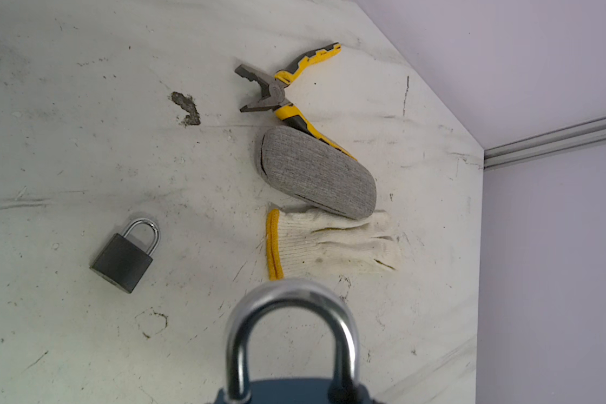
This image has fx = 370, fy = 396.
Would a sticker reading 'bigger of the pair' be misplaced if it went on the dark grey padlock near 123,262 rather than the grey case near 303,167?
yes

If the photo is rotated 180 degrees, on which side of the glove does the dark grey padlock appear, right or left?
right

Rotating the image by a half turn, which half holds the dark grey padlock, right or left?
right

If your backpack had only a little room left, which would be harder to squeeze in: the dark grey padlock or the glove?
the glove

